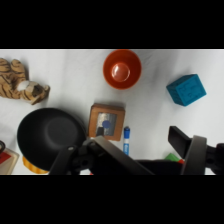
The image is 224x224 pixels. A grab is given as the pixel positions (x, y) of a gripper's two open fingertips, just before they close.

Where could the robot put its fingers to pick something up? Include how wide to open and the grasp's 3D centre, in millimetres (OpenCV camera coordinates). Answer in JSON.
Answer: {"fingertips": [[183, 72], [183, 107]], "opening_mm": 88, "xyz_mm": [181, -59, 307]}

